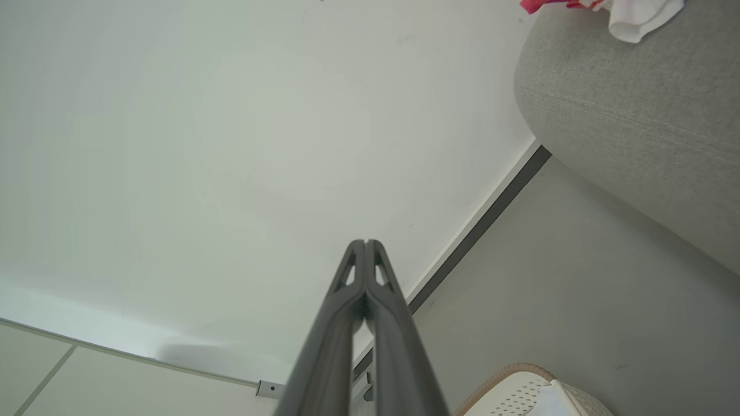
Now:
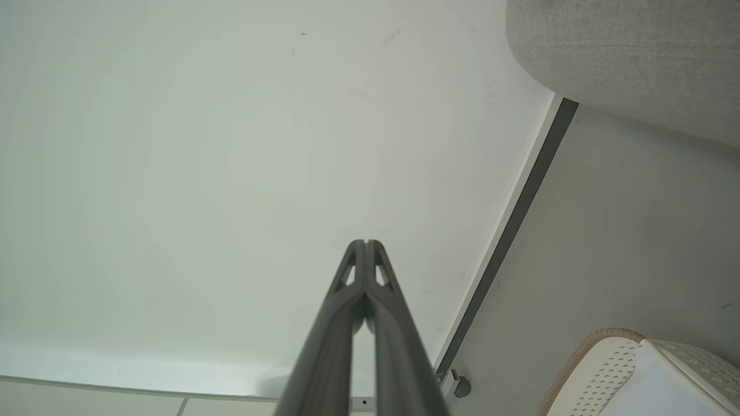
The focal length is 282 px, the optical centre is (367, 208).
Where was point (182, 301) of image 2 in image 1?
[101, 240]
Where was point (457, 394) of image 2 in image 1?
[365, 397]
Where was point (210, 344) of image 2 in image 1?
[120, 293]
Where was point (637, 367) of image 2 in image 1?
[538, 403]
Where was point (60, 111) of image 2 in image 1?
out of view
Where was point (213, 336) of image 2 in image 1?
[126, 286]
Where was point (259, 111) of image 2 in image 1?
[251, 63]
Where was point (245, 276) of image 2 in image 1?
[181, 231]
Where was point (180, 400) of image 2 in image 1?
[67, 346]
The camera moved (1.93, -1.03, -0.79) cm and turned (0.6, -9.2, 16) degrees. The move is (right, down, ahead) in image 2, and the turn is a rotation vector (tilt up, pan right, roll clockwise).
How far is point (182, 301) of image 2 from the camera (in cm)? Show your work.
In image 1: (101, 240)
Lens distortion: too large to triangulate
Estimated depth ≈ 78.5 cm
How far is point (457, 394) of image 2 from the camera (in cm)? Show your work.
In image 1: (365, 397)
Lens distortion: small
With the camera's turn undone = (365, 397) rotated by (-0.6, 9.2, -16) degrees = (465, 393)
Disparity in x = 465 − 457 = 8 px, too small to triangulate
Estimated depth ≈ 83.5 cm
